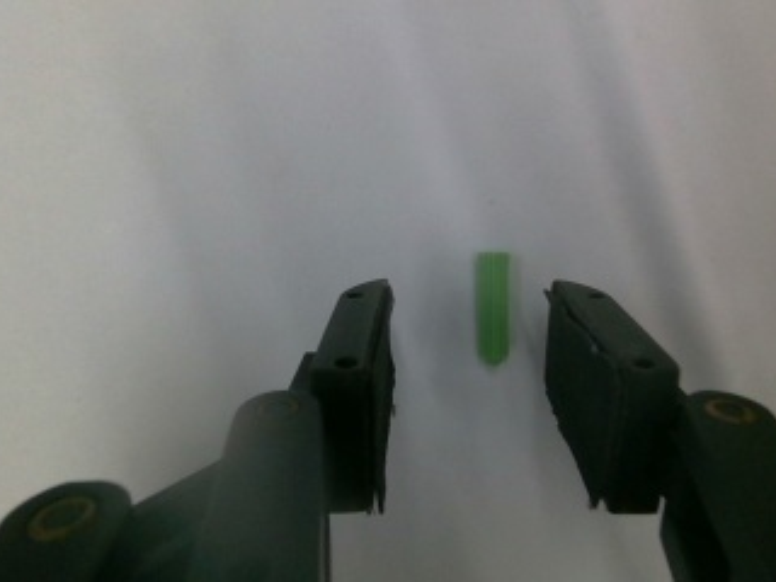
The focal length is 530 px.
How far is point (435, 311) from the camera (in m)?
0.12
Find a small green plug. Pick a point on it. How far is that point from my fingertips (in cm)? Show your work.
Where the fingertips would meet: pixel (465, 320), depth ≈ 11.2 cm
Small green plug: pixel (493, 311), depth ≈ 11.9 cm
Ahead = object depth - fingertip depth = 11.9 - 11.2 = 0.7 cm
Right of the fingertips ≈ 0.7 cm
Down from the fingertips ≈ -0.2 cm
Distance = √(ahead² + right² + down²) = √(0.7² + 0.7² + (-0.2)²) = 1.0 cm
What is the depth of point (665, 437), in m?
0.07
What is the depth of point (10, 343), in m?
0.13
